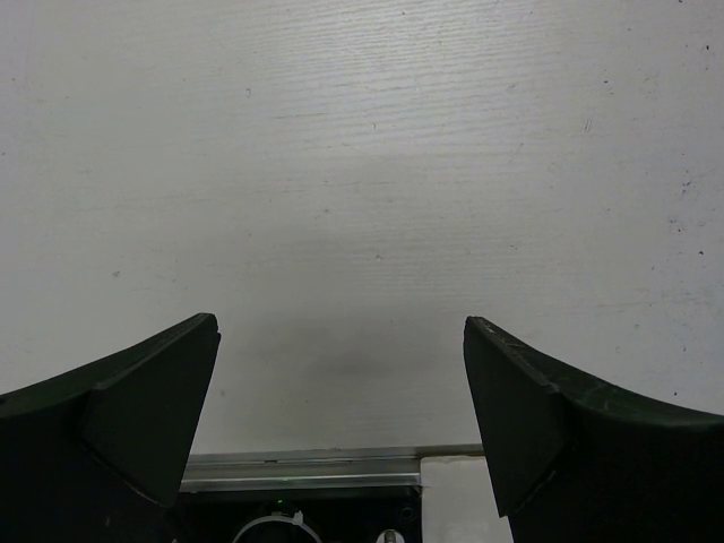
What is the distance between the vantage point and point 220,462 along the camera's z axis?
0.317 meters

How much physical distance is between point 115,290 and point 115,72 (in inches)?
5.24

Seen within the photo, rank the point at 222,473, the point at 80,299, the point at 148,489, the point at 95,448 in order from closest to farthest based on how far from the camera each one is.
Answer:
1. the point at 95,448
2. the point at 148,489
3. the point at 80,299
4. the point at 222,473

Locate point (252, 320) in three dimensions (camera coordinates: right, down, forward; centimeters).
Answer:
(-6.5, 2.9, 28.9)

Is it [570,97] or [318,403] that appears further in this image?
[318,403]

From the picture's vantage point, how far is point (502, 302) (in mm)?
278

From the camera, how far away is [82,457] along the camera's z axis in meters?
0.078

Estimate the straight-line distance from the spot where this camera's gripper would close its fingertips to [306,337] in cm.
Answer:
14.4

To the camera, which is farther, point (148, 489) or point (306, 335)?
point (306, 335)

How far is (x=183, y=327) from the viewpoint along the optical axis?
128 mm

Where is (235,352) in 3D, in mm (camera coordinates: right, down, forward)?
(-78, 51, 294)

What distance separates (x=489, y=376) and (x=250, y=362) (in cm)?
20.6

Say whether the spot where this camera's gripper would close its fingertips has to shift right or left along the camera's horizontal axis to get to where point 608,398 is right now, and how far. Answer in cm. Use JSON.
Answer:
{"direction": "right", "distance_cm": 5.1}

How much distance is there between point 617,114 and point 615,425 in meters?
0.247

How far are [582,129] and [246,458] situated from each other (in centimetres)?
30.5

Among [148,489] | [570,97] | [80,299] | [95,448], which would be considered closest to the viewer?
[95,448]

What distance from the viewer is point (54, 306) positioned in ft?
0.962

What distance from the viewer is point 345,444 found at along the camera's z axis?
12.04 inches

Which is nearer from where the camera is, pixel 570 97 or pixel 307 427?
pixel 570 97

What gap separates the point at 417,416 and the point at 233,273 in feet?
0.507

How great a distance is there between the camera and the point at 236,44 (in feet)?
0.828

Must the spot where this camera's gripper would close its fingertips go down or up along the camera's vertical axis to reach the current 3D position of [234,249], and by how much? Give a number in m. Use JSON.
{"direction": "up", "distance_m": 0.033}

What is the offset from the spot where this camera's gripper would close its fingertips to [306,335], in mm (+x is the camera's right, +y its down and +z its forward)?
(-25, 22, 140)

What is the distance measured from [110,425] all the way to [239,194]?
20.2 cm

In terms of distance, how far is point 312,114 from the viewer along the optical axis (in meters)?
0.259

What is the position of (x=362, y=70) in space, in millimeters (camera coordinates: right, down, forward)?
(5, -117, 252)

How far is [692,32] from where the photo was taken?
23.9 centimetres
